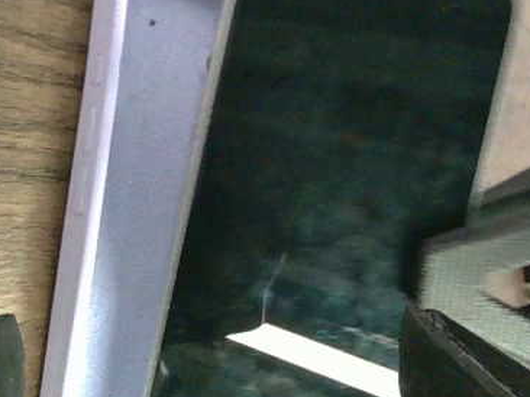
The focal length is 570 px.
[request] In photo terms, if a rope tied to the case at pixel 122,265 is pulled leftwards, does the case at pixel 122,265 move away from the centre or toward the centre?
[reply] away from the centre
[request] For the phone at pixel 354,135 to come early in a sideways sweep across the picture, which side should the sweep start on, left or right?
[reply] right
